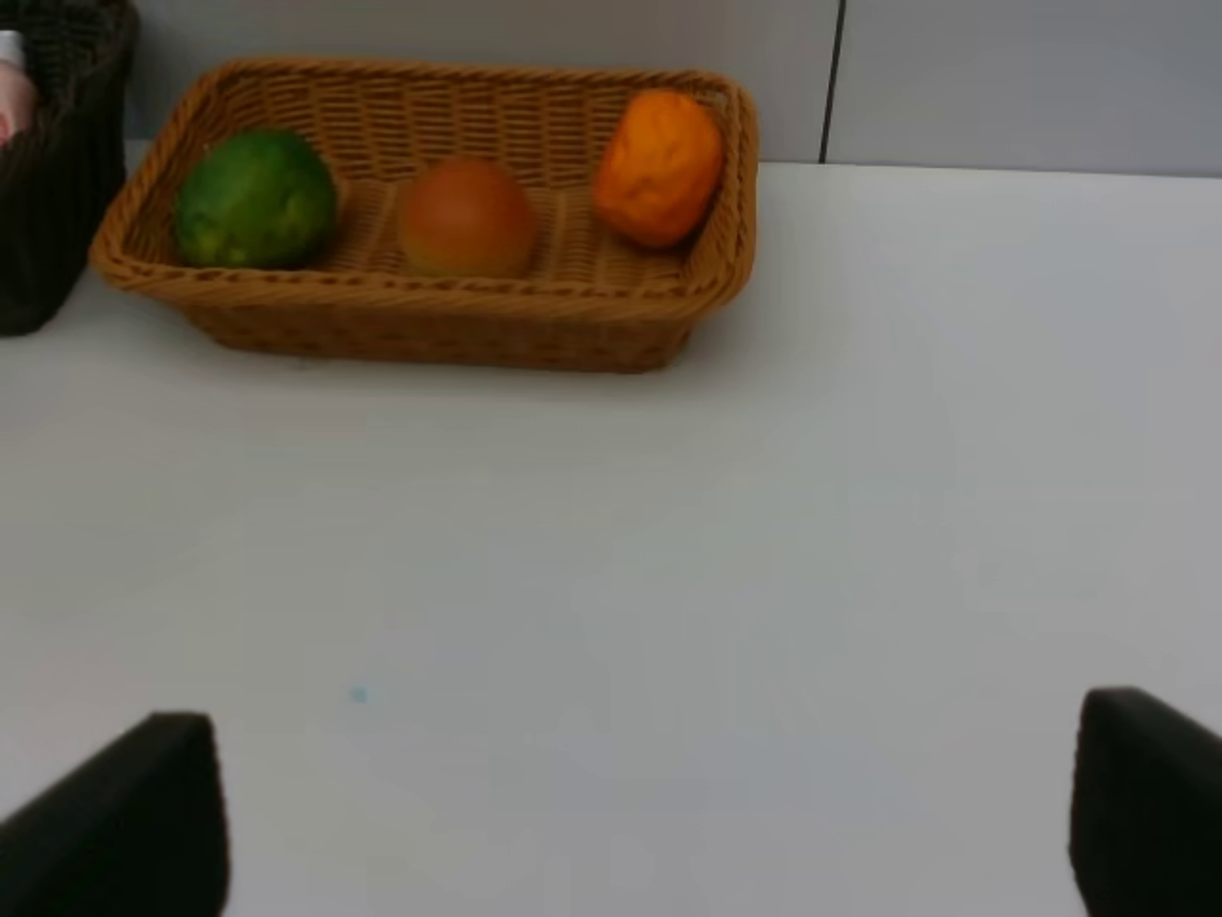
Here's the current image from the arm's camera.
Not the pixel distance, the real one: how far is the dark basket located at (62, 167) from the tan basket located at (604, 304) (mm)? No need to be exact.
approximately 281 mm
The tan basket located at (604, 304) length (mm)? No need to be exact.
approximately 300 mm
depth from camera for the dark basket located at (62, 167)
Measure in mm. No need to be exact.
approximately 562 mm
